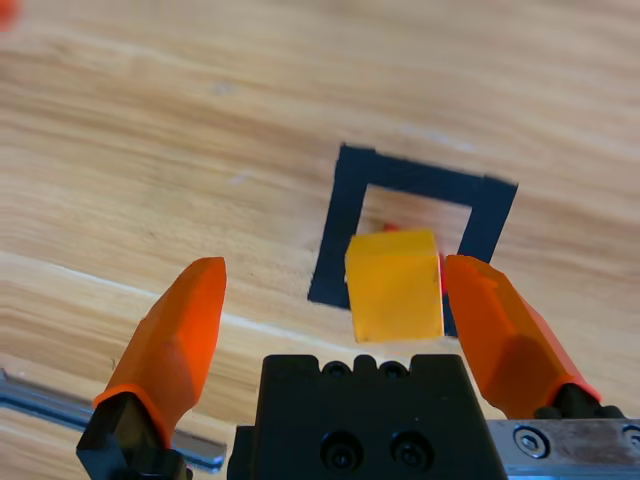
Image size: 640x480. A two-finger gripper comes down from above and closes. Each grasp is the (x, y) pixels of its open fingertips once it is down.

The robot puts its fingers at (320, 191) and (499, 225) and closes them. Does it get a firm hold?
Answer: No

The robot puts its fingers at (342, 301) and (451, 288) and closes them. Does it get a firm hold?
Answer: Yes

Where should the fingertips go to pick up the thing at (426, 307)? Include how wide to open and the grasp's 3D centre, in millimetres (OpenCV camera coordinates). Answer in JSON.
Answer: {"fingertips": [[332, 279], [458, 270]], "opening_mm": 61, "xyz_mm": [36, 13, 193]}

